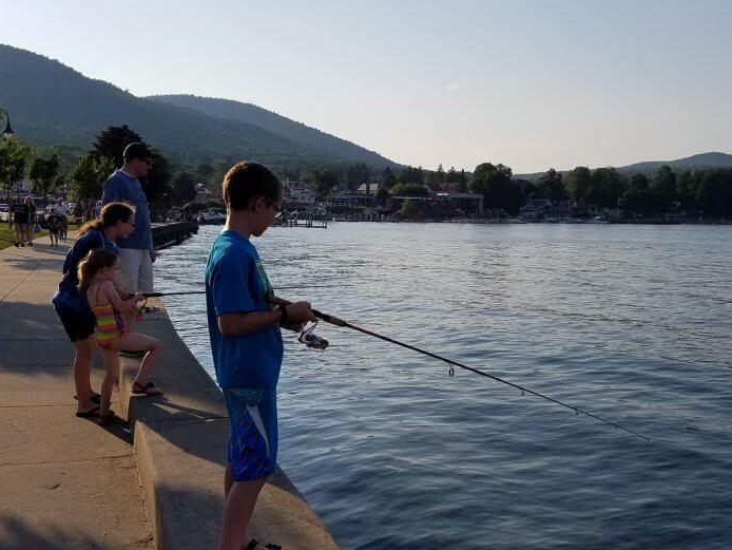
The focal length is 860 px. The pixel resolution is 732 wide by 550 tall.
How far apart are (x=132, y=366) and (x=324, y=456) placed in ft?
7.22

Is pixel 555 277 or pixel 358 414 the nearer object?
pixel 358 414

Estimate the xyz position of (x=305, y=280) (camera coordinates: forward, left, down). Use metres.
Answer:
(34.28, 2.39, 0.22)

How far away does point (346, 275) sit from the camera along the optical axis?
39349 millimetres

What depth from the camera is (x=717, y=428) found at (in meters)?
10.8

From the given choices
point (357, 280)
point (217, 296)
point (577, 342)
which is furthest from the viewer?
point (357, 280)

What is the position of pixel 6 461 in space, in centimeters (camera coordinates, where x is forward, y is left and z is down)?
(580, 236, 123)

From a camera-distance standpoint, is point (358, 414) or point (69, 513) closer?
point (69, 513)

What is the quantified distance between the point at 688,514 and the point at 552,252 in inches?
2505

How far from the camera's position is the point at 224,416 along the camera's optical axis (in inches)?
252

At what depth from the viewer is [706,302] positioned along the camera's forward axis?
96.9 feet

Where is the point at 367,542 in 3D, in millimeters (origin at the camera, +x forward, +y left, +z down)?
(6569, -14, 2057)

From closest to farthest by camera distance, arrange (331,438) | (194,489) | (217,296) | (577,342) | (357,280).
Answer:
(217,296) < (194,489) < (331,438) < (577,342) < (357,280)

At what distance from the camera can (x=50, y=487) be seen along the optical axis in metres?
5.31

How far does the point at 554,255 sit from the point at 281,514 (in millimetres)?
61407

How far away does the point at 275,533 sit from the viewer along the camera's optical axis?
4.20 meters

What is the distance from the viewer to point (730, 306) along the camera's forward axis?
92.4ft

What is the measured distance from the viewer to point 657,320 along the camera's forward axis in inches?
943

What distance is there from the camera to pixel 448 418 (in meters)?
10.9

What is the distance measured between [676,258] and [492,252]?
14766 millimetres

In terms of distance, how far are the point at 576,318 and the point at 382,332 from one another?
7.36 meters

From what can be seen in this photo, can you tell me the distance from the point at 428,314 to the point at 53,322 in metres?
13.0

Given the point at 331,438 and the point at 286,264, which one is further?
the point at 286,264
